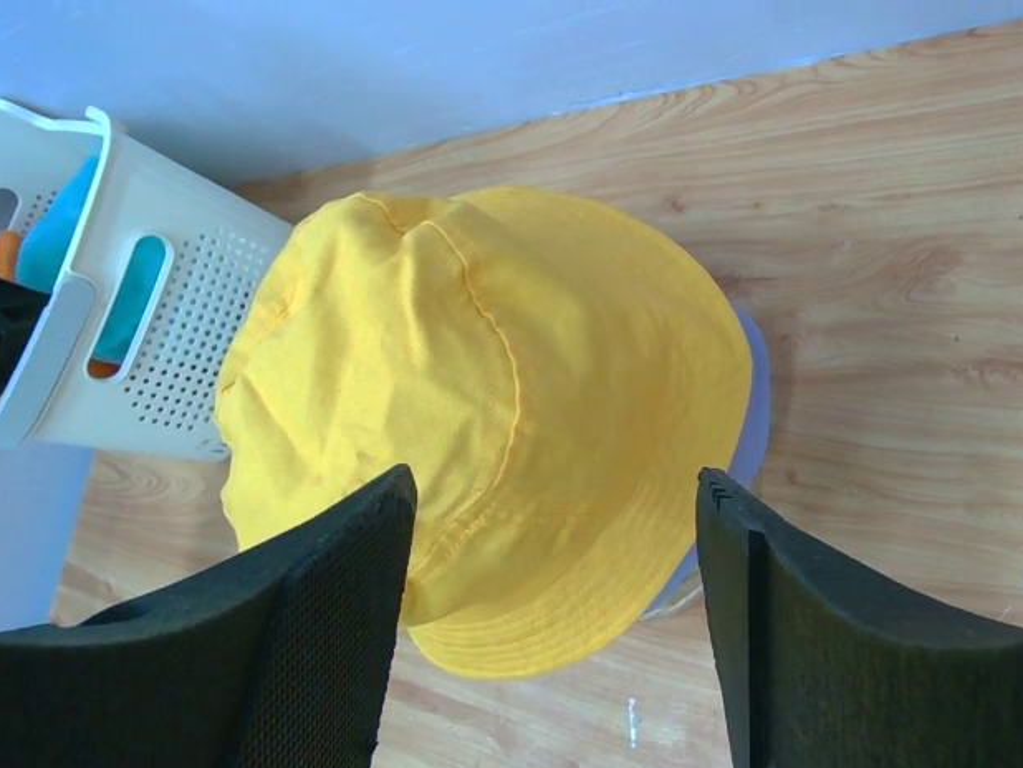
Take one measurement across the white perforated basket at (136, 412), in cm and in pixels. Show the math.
Physical size ≈ 23.1 cm
Edge pixels: (46, 438), (131, 139)
Apparent size = √((131 − 46)² + (438 − 139)²) = 311 px
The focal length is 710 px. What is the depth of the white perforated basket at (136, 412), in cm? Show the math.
Depth = focal length × physical size ÷ apparent size = 710 × 23.1 ÷ 311 = 52.7 cm
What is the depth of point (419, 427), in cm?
21.5
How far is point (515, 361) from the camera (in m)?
0.222
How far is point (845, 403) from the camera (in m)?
0.385
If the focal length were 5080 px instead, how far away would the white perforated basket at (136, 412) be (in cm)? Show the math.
Depth = focal length × physical size ÷ apparent size = 5080 × 23.1 ÷ 311 = 377.3 cm
